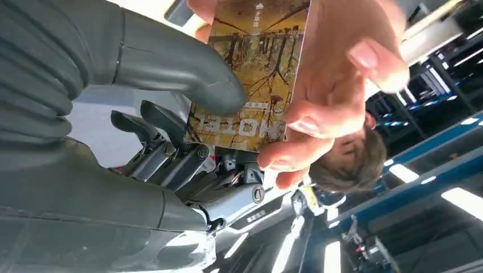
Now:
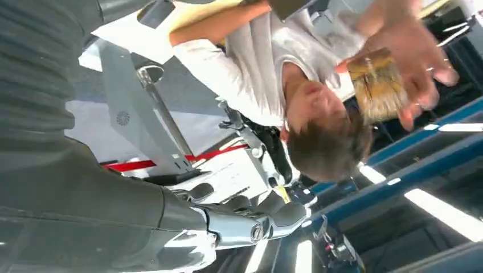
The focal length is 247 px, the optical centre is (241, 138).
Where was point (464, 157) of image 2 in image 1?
out of view
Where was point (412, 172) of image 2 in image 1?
[449, 169]
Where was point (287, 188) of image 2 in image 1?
[313, 187]
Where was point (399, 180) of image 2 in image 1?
[434, 178]
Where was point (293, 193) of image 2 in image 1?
[320, 192]
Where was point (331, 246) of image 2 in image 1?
[362, 248]
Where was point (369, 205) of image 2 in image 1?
[402, 205]
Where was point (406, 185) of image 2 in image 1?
[442, 184]
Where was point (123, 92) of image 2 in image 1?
[149, 95]
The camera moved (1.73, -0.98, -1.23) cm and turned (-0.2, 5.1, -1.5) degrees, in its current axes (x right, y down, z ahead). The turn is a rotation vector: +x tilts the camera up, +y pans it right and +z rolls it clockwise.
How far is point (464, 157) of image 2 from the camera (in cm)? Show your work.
Same point in image 1: out of view, so can't triangulate
Estimated depth: about 326.0 cm
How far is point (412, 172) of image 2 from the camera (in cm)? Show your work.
Same point in image 1: (449, 169)
Lens distortion: small
Without the rotation = (449, 169) rotated by (0.2, -5.1, 1.5) degrees = (413, 171)
Shift in x = 413 - 412 = 1 px, too small to triangulate
Estimated depth: about 341.3 cm
